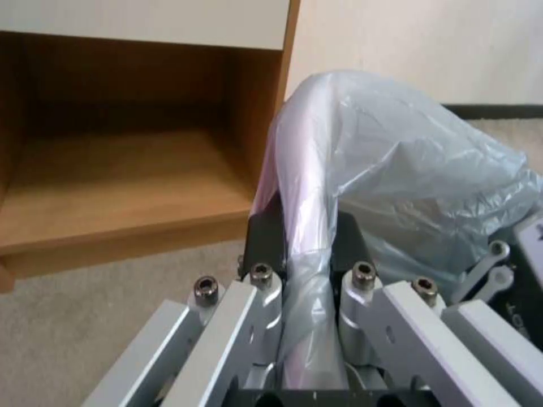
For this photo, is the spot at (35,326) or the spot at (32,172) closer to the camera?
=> the spot at (35,326)
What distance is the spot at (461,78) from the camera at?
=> 1024 millimetres
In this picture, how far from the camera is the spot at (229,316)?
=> 78 millimetres
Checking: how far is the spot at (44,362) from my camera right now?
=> 365 millimetres
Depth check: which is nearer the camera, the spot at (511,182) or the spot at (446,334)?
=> the spot at (446,334)
